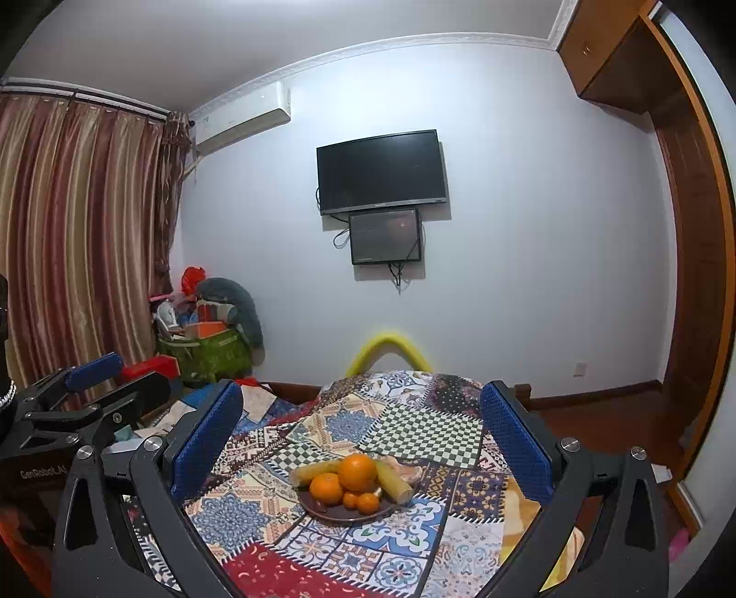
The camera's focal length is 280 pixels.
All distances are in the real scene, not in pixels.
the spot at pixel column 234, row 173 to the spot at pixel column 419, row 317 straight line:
166.8 cm
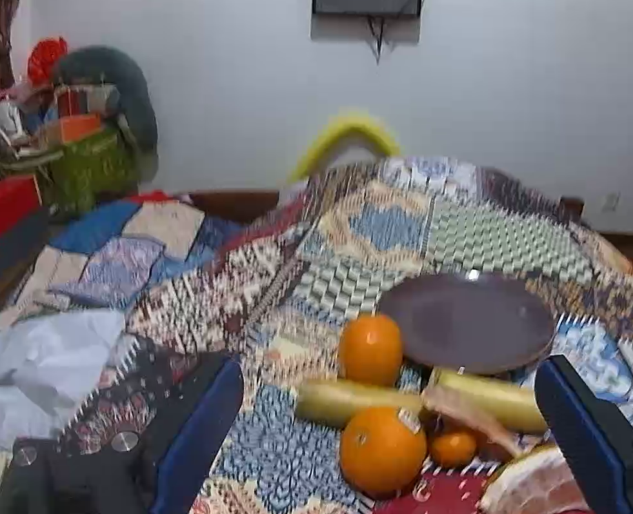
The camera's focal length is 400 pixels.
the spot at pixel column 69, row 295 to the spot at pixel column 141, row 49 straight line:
124.7 cm
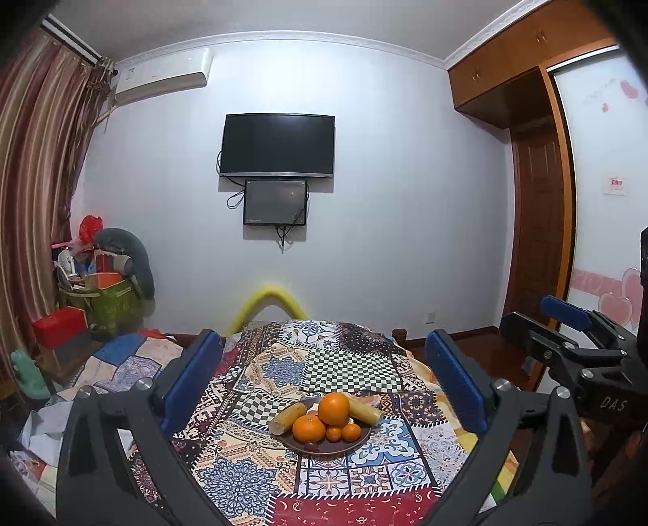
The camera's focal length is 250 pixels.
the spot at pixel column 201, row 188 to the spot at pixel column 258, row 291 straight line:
80.9 cm
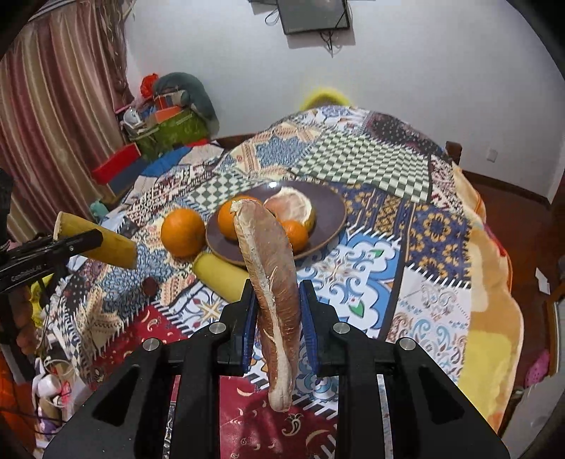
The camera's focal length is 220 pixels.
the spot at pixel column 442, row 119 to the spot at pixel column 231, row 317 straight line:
158.1 cm
